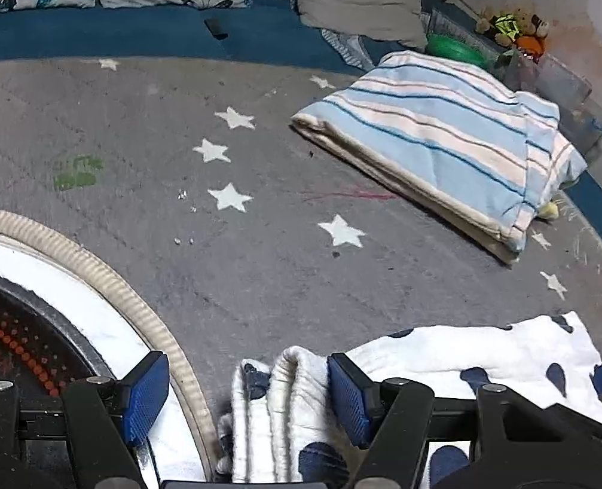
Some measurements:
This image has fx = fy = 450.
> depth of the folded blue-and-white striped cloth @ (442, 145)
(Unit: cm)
32.1 cm.
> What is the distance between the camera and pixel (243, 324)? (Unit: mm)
204 mm.
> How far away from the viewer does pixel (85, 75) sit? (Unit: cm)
30.7 cm.
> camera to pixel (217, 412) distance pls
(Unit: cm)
17.0 cm.
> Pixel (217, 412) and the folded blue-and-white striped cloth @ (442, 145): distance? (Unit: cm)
25.2 cm.
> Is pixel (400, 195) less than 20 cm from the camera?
No.
